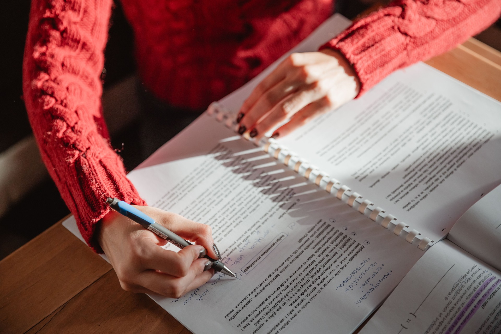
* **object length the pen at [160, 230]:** 13.3 cm
